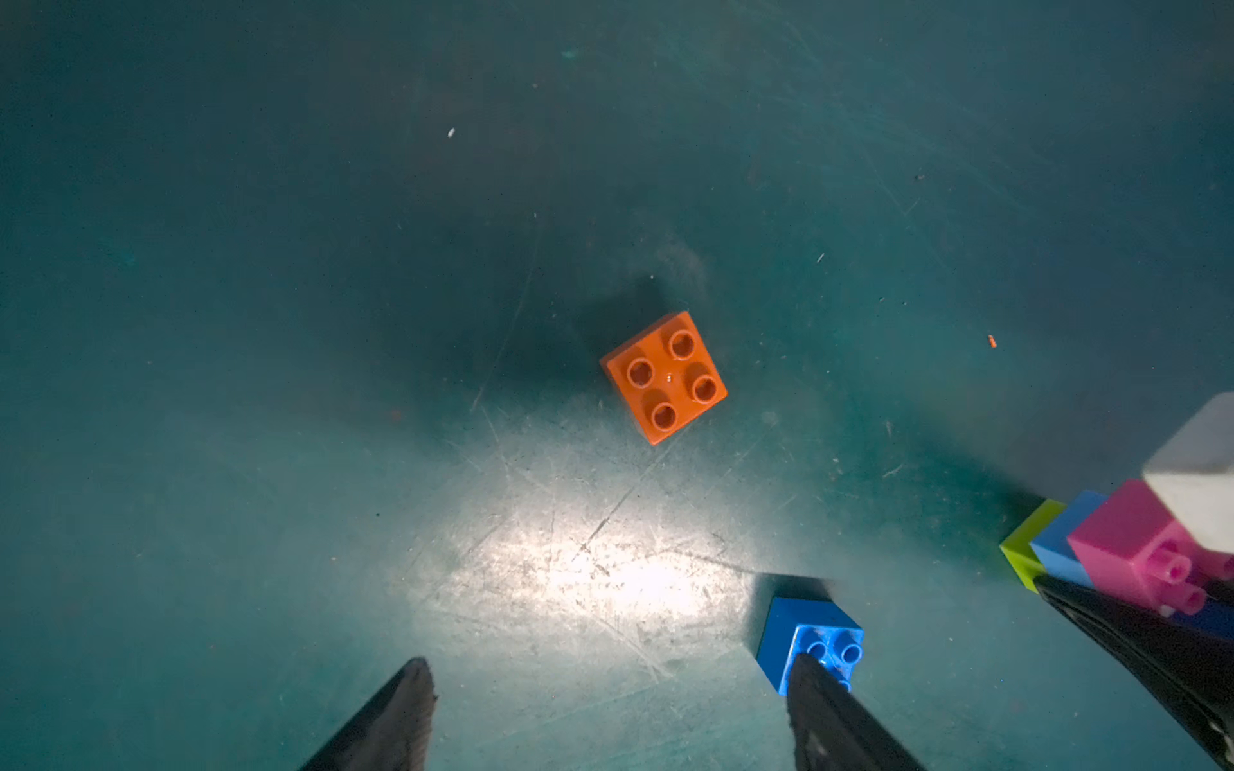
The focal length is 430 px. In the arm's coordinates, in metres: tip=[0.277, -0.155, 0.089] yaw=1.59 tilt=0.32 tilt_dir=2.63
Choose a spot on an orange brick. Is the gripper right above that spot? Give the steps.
Orange brick: at (664, 378)
Spot straight below the gripper: (578, 506)
Gap right in the image: about 0.028 m
Gap up in the image: about 0.048 m
Image right, in the arm's axes = (cos(yaw), sin(yaw)) = (cos(1.59), sin(1.59)) = (-0.019, 1.000)
Image up, in the arm's axes = (-sin(yaw), cos(yaw)) = (-1.000, -0.019)
Move = gap right * image right + gap up * image up = 0.028 * (-0.019, 1.000) + 0.048 * (-1.000, -0.019) = (-0.049, 0.027) m
New position = tip + move = (0.277, -0.155) + (-0.049, 0.027) = (0.228, -0.128) m
Length of the move = sqrt((-0.049)^2 + 0.027^2) = 0.056 m
Lined up (within 0.02 m)? 0.056 >= 0.02, so no
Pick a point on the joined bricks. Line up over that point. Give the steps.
Joined bricks: at (1058, 544)
Spot straight below the gripper: (578, 506)
Gap right in the image: about 0.195 m
Gap up in the image: about -0.019 m
Image right, in the arm's axes = (cos(yaw), sin(yaw)) = (cos(1.59), sin(1.59)) = (-0.019, 1.000)
Image up, in the arm's axes = (-sin(yaw), cos(yaw)) = (-1.000, -0.019)
Move = gap right * image right + gap up * image up = 0.195 * (-0.019, 1.000) + (-0.019) * (-1.000, -0.019) = (0.015, 0.195) m
New position = tip + move = (0.277, -0.155) + (0.015, 0.195) = (0.292, 0.040) m
Length of the move = sqrt(0.015^2 + 0.195^2) = 0.196 m
Already lined up (within 0.02 m)? 0.196 >= 0.02, so no
